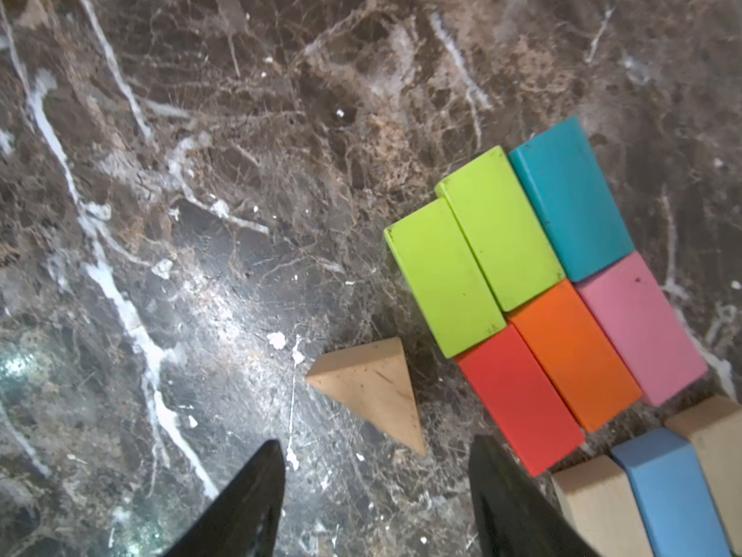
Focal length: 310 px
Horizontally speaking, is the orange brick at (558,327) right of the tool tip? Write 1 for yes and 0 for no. 1
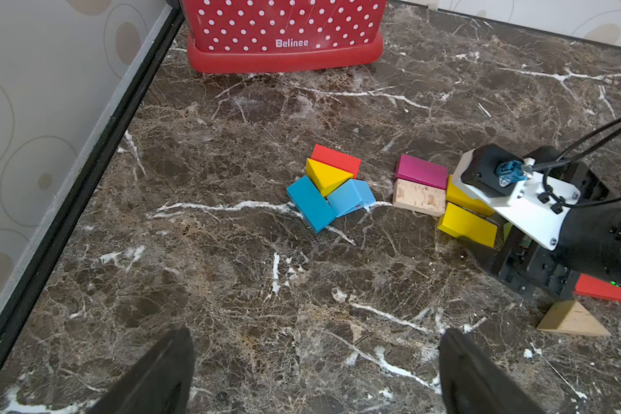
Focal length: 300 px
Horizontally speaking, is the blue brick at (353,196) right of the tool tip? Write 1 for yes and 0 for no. 1
